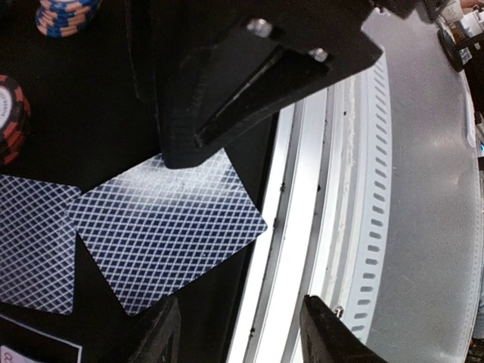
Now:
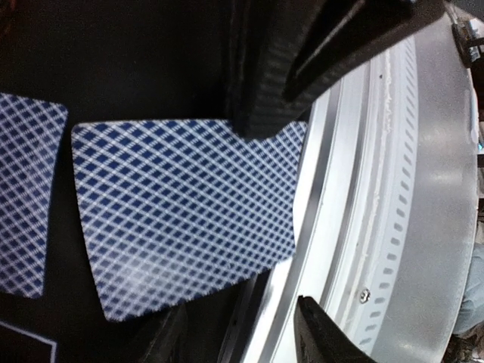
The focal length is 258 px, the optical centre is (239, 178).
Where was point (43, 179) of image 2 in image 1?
[69, 237]
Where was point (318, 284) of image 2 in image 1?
[287, 303]
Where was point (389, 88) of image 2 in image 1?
[355, 120]
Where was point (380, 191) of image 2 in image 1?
[348, 218]
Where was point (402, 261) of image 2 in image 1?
[384, 277]
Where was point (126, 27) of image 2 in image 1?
[111, 123]
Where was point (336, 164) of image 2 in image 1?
[295, 203]
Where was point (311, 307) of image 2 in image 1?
on the gripper
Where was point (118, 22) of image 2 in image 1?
[105, 120]
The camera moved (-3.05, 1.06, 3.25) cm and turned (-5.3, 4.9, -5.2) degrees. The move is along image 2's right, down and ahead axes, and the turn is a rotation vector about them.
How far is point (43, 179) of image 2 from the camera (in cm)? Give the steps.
Match in image 1: (69, 237)
Lens distortion: too large to triangulate
Depth ≈ 6.3 cm
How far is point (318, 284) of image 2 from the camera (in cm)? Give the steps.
Match in image 1: (287, 303)
Lens distortion: too large to triangulate
Depth ≈ 12.3 cm
